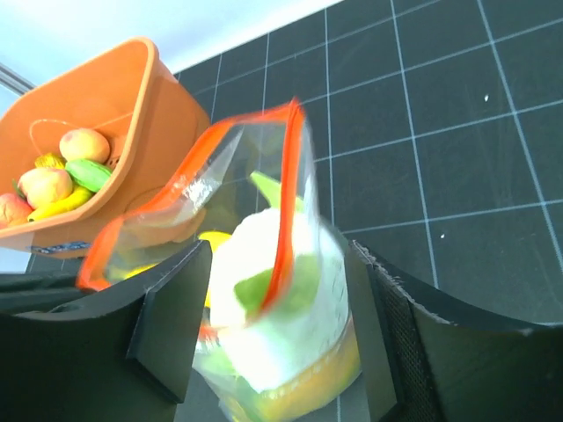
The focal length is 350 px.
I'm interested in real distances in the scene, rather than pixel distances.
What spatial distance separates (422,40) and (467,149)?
183mm

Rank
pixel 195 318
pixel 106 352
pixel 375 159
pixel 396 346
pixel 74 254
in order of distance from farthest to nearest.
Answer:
pixel 74 254
pixel 375 159
pixel 195 318
pixel 396 346
pixel 106 352

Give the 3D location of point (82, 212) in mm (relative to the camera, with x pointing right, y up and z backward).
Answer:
(-214, -2, -365)

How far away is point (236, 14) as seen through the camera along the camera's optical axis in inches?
24.32

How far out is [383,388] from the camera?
0.094 meters

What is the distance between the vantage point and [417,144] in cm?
40.3

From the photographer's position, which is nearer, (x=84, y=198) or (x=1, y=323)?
(x=1, y=323)

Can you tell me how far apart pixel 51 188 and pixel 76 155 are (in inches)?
3.46

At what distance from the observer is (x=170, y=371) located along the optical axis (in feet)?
0.305

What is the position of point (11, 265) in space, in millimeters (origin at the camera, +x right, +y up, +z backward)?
(-545, -111, -686)

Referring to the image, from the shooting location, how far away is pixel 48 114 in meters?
0.615

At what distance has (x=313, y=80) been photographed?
0.521 metres

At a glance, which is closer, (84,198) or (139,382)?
(139,382)

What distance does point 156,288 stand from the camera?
86 mm

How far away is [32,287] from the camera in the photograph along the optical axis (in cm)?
18.8

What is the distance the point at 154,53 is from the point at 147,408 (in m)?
0.447

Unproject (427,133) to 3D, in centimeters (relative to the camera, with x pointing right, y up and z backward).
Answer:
(17.0, 9.1, -40.3)

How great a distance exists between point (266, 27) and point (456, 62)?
1.155 feet

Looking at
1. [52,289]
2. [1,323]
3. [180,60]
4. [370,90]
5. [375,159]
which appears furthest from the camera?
[180,60]

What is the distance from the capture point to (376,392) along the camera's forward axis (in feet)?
0.328

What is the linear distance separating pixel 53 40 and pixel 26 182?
32.8 cm

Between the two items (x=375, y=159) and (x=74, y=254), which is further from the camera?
(x=74, y=254)

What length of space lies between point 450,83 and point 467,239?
0.199 metres
